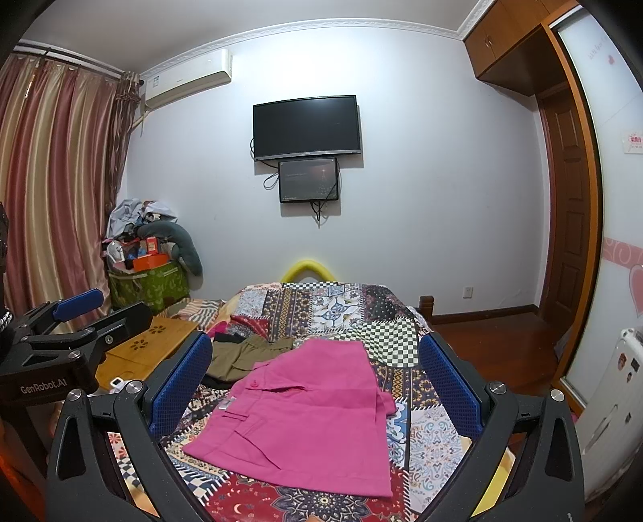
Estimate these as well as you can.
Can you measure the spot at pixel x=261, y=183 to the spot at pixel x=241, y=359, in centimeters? 133.2 centimeters
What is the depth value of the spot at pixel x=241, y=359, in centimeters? 66.2 centimeters
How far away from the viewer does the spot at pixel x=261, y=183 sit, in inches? 65.8 inches
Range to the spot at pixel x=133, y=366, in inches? 24.2 inches
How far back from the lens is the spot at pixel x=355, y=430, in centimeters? 36.6 centimeters
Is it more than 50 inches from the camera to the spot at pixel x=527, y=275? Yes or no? yes
